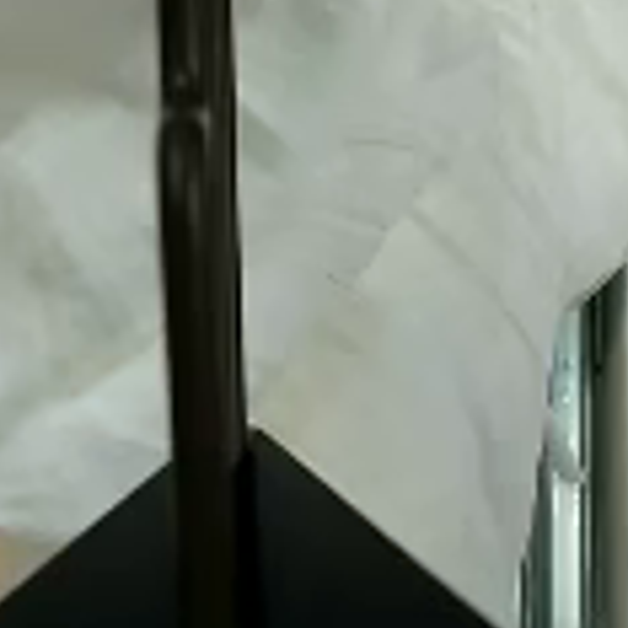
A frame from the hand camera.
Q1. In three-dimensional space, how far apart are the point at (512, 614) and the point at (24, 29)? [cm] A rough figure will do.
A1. 20 cm

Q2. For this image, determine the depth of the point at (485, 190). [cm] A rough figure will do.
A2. 37 cm

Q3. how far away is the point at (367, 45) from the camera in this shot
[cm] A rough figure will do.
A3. 38 cm

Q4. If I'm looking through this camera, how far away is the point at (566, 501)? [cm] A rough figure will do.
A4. 36 cm

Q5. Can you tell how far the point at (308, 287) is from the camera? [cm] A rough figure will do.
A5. 34 cm

